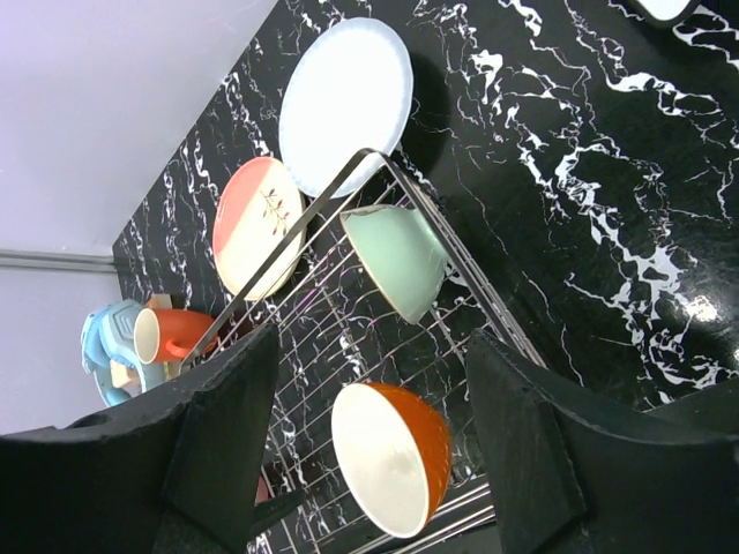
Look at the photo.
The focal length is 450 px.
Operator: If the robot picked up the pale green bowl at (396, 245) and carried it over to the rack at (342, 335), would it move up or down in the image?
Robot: down
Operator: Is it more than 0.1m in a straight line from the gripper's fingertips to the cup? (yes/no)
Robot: yes
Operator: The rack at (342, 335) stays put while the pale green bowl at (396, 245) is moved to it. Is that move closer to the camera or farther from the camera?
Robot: farther
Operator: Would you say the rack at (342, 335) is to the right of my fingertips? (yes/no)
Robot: no
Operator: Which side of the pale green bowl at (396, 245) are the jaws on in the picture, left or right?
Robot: left
